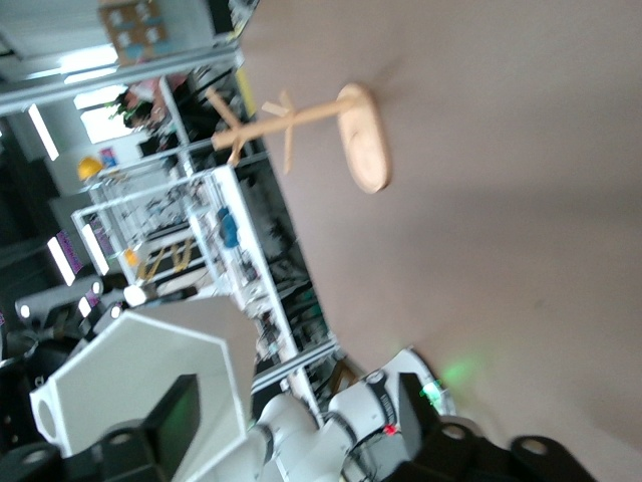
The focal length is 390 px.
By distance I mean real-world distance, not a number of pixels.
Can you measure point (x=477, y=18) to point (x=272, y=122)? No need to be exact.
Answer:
39 cm
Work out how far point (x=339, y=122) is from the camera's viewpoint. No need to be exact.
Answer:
90 cm
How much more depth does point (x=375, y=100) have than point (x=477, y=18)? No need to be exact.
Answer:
27 cm
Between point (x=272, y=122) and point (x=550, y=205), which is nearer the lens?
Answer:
point (x=550, y=205)
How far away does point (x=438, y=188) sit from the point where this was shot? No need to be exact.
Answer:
67 cm
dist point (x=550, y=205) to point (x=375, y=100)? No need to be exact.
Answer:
40 cm
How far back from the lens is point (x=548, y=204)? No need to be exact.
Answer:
48 cm
